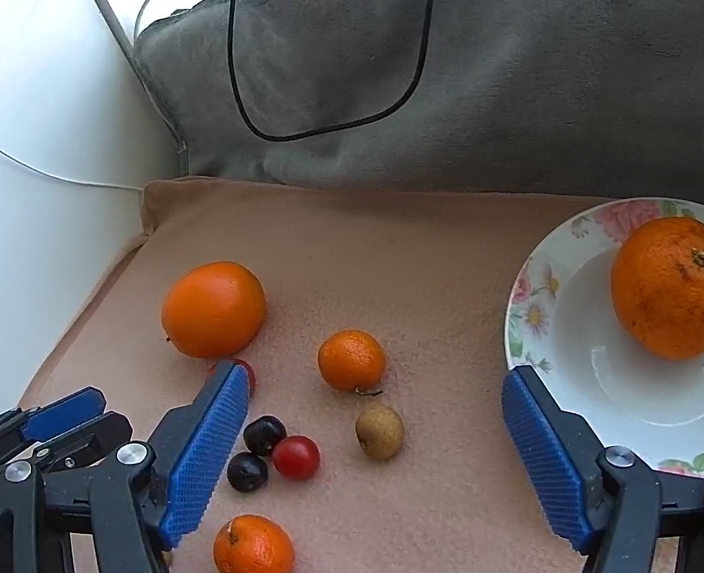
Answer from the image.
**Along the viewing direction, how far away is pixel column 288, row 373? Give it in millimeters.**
About 269 mm from the camera.

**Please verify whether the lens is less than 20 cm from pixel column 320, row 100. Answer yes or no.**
No.

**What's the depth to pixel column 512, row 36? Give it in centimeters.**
That's 18.3 cm.

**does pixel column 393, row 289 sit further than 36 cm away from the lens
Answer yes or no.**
No.

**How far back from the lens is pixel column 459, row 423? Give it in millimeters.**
Roughly 207 mm.

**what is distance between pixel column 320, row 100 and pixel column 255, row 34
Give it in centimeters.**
Estimated: 7.0 cm.

